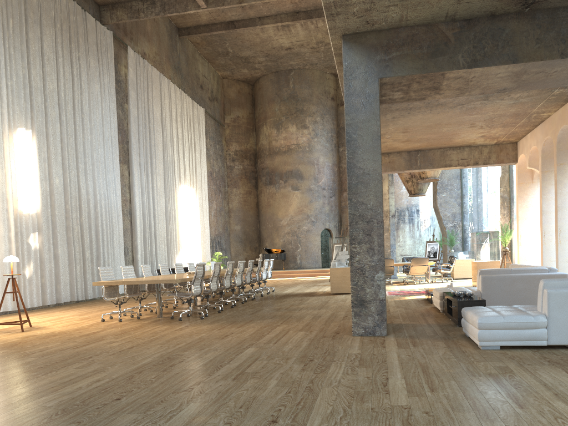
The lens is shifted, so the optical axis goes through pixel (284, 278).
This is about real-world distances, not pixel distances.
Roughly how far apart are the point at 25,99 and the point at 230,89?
59.5 ft

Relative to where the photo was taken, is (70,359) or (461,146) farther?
(461,146)

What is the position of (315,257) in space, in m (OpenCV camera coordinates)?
(1.82, -1.22, 27.85)

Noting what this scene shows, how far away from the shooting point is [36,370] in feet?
16.5

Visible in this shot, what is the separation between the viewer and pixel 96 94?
49.1ft

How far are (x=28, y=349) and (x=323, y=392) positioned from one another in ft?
14.7

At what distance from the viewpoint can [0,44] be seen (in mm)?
11158

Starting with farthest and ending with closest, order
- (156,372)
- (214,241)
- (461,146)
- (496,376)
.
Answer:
(214,241)
(461,146)
(156,372)
(496,376)

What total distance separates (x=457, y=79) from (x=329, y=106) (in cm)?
2300

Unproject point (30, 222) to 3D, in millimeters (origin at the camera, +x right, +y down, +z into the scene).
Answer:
(-6205, -1374, 11919)

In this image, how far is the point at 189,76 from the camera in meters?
23.2

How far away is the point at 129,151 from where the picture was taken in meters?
17.2

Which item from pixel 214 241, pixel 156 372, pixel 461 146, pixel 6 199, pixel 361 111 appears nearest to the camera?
pixel 156 372

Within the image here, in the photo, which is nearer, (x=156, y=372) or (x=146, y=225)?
(x=156, y=372)

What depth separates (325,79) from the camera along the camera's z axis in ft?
91.4

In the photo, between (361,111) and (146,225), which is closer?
(361,111)

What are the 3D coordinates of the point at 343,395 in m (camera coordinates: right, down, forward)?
(0.45, 0.88, 3.70)

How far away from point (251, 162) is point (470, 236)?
112ft

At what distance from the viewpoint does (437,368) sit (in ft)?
14.5

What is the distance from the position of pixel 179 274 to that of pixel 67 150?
532 cm

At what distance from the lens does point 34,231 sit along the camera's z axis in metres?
12.1

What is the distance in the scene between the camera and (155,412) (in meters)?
3.46

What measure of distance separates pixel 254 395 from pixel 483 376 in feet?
6.32
